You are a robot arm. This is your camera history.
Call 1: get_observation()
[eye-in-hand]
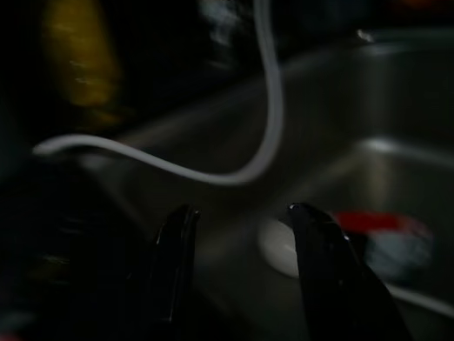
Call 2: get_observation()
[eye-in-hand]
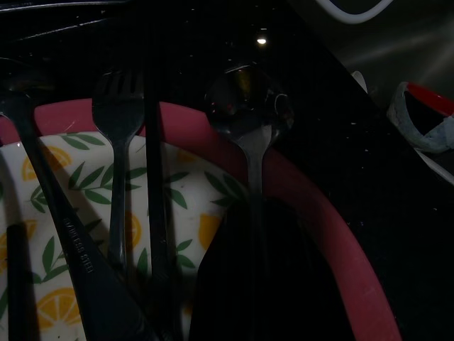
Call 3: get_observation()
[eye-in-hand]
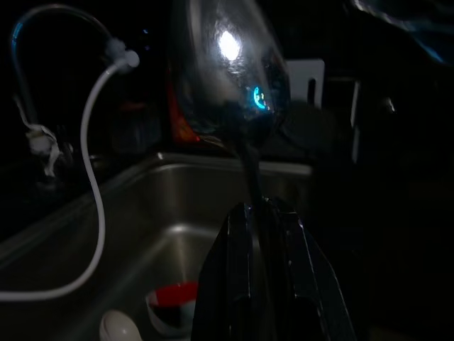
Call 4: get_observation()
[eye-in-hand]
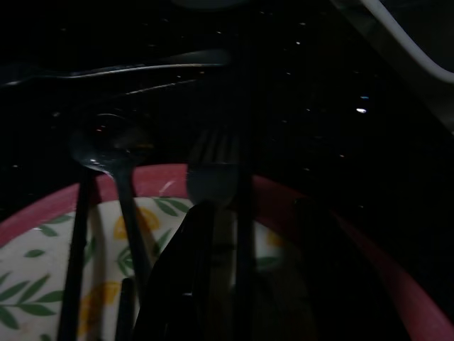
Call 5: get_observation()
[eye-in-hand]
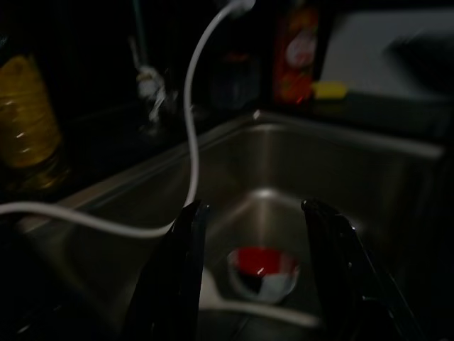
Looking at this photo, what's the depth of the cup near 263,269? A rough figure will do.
Measured from the camera, the cup near 263,269 is 48 cm away.
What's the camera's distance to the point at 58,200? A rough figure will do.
The z-distance from the camera to the point at 58,200 is 37 cm.
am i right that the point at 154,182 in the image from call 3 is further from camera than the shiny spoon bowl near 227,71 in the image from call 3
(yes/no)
yes
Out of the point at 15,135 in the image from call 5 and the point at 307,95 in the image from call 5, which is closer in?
The point at 15,135 in the image from call 5 and the point at 307,95 in the image from call 5 differ in depth, and the closer of them is the point at 15,135 in the image from call 5.
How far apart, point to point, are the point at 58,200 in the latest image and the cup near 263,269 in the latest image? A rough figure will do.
The straight-line distance between the point at 58,200 in the latest image and the cup near 263,269 in the latest image is 32 cm.
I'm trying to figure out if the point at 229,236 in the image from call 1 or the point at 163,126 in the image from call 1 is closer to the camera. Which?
Between the point at 229,236 in the image from call 1 and the point at 163,126 in the image from call 1, the one that comes first in depth is the point at 163,126 in the image from call 1.
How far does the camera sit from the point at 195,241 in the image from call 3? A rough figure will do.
The z-distance from the camera to the point at 195,241 in the image from call 3 is 68 cm.
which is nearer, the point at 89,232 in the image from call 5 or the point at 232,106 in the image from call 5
In the depth comparison of the point at 89,232 in the image from call 5 and the point at 232,106 in the image from call 5, the closer one is the point at 89,232 in the image from call 5.
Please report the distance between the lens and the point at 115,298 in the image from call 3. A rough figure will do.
Looking through the camera, the point at 115,298 in the image from call 3 is about 53 cm away.
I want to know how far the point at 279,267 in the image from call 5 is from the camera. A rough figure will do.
The depth of the point at 279,267 in the image from call 5 is 48 cm.
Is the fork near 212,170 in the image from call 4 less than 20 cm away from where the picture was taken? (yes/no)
yes
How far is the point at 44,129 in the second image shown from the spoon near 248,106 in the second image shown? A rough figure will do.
The vector from the point at 44,129 in the second image shown to the spoon near 248,106 in the second image shown has a length of 9 cm.
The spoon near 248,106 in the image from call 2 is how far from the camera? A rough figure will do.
The photo places the spoon near 248,106 in the image from call 2 at a depth of 12 cm.
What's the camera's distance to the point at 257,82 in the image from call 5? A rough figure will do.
The point at 257,82 in the image from call 5 has a depth from the camera of 68 cm.
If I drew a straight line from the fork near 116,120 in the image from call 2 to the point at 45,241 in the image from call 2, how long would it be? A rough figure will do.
Straight-line distance, the fork near 116,120 in the image from call 2 to the point at 45,241 in the image from call 2: 6 cm.
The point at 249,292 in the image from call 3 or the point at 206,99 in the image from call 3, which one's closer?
Of the point at 206,99 in the image from call 3 and the point at 249,292 in the image from call 3, nearest the camera position is the point at 249,292 in the image from call 3.
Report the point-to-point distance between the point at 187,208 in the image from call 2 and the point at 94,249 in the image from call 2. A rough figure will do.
The point at 187,208 in the image from call 2 and the point at 94,249 in the image from call 2 sit about 4 cm from each other.
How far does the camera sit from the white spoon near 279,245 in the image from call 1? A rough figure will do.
From the lens, the white spoon near 279,245 in the image from call 1 is about 44 cm away.
